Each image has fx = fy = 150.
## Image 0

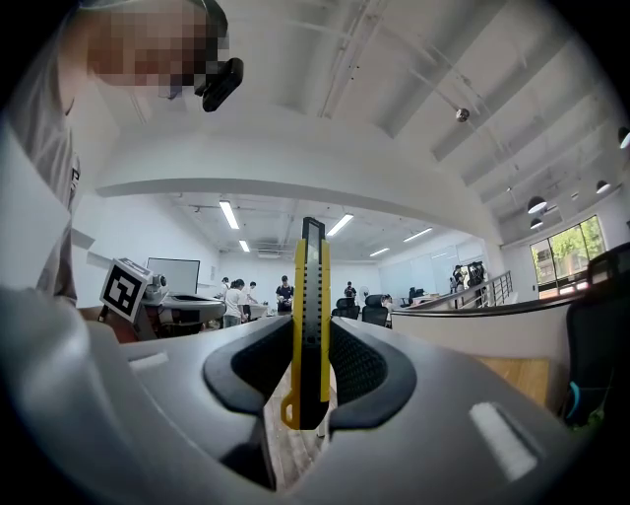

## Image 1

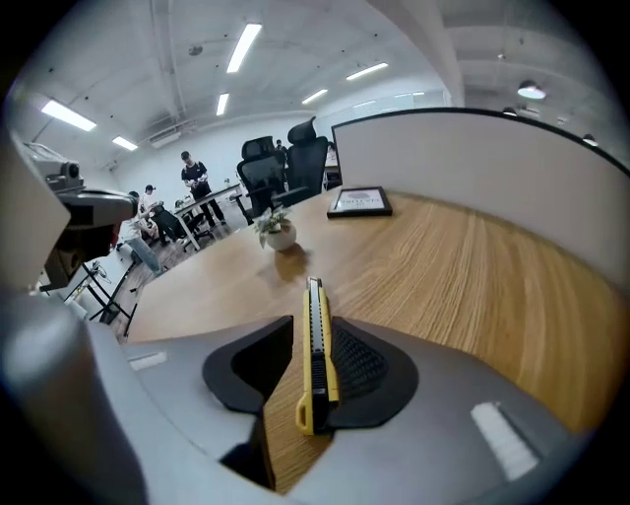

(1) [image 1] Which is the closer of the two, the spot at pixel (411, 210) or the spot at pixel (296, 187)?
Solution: the spot at pixel (411, 210)
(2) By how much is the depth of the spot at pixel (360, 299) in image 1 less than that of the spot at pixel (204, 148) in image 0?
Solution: 97 cm
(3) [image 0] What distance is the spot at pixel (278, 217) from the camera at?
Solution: 451 cm
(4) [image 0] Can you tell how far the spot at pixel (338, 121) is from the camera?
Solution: 179 cm
